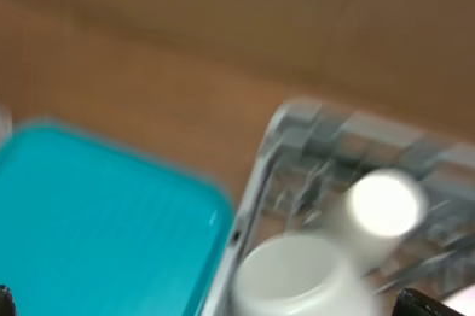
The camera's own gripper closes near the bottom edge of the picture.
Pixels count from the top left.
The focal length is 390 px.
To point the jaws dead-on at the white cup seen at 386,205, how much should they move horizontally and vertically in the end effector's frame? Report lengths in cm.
Right 15.0cm and down 9.3cm
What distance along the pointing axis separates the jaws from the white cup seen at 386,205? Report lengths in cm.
20.8cm
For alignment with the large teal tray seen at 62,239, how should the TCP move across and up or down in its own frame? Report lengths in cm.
Left 15.5cm and down 18.1cm
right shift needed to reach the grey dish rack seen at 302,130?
Yes
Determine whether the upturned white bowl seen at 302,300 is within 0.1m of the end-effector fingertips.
No
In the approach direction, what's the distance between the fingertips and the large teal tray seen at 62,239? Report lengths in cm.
28.3cm
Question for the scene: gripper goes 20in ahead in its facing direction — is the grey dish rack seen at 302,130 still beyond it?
No
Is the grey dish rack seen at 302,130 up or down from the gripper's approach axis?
Down
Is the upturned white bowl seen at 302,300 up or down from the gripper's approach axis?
Down
